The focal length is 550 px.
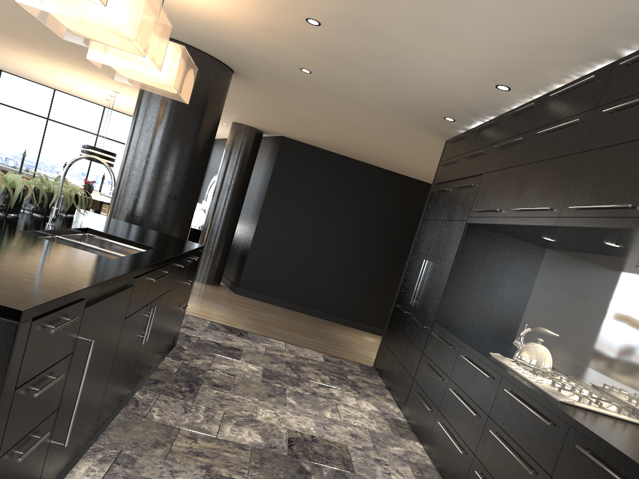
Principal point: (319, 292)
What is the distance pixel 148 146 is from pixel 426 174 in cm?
467

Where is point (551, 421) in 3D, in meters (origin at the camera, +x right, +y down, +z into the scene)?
(1.02, 0.57, 2.43)

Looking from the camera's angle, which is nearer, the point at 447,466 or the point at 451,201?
the point at 447,466

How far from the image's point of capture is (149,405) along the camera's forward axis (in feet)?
10.4

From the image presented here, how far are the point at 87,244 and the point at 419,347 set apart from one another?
2.75 m

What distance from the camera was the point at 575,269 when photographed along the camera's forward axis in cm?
389

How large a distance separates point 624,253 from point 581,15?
136 centimetres

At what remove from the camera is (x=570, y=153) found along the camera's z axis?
298 cm

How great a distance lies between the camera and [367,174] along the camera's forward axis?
919 cm

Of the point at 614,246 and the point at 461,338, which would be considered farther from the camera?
the point at 461,338

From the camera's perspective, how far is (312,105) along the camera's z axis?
19.9 feet

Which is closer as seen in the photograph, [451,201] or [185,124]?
[451,201]

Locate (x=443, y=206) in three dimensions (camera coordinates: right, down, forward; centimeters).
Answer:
(115, -80, 510)

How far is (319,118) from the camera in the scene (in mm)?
6706

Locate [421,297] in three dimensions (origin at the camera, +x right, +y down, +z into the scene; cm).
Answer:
(91, 5, 493)

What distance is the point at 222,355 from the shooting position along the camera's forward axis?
4622 millimetres

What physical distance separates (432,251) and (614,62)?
7.86 feet

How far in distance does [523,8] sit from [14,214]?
275 cm

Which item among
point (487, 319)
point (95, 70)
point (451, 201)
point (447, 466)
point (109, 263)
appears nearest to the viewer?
point (109, 263)

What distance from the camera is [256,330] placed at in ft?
23.0

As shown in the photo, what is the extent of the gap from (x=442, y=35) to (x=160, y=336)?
8.23 ft

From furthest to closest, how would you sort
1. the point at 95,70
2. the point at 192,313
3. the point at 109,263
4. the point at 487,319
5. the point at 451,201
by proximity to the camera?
the point at 95,70 > the point at 192,313 > the point at 451,201 > the point at 487,319 > the point at 109,263

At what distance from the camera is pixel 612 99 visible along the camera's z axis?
8.90ft
